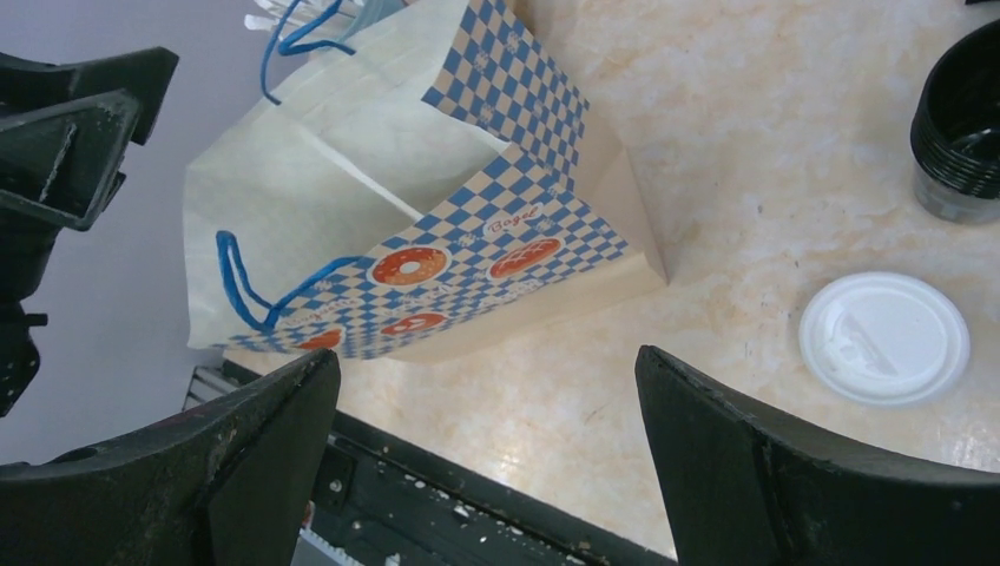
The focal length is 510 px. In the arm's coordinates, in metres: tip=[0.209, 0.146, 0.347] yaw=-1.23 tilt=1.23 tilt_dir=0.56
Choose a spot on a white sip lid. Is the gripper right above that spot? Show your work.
White sip lid: at (883, 333)
Spot straight below the gripper: (702, 412)
Gap right in the image ≈ 0.131 m
Gap up in the image ≈ 0.047 m
Image right, in the arm's axes = (cos(yaw), sin(yaw)) = (cos(-1.23), sin(-1.23)) = (0.334, -0.942)
Image up, in the arm's axes = (-sin(yaw), cos(yaw)) = (0.942, 0.334)
Move = gap right × image right + gap up × image up = 0.131 × (0.334, -0.942) + 0.047 × (0.942, 0.334) = (0.088, -0.108) m
New position = tip + move = (0.209, 0.146) + (0.088, -0.108) = (0.297, 0.038) m
Length of the move = √(0.088² + (-0.108)²) = 0.139 m
Lined up (within 0.02 m)? 0.139 ≥ 0.02, so no
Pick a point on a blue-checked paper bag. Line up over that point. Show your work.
Blue-checked paper bag: at (530, 252)
Spot straight below the gripper: (702, 412)
Gap right in the image ≈ -0.066 m
Gap up in the image ≈ 0.096 m
Image right, in the arm's axes = (cos(yaw), sin(yaw)) = (cos(-1.23), sin(-1.23)) = (0.334, -0.942)
Image up, in the arm's axes = (-sin(yaw), cos(yaw)) = (0.942, 0.334)
Move = gap right × image right + gap up × image up = -0.066 × (0.334, -0.942) + 0.096 × (0.942, 0.334) = (0.068, 0.094) m
New position = tip + move = (0.209, 0.146) + (0.068, 0.094) = (0.277, 0.240) m
Length of the move = √(0.068² + 0.094²) = 0.116 m
Already lined up (within 0.02 m)? 0.116 ≥ 0.02, so no
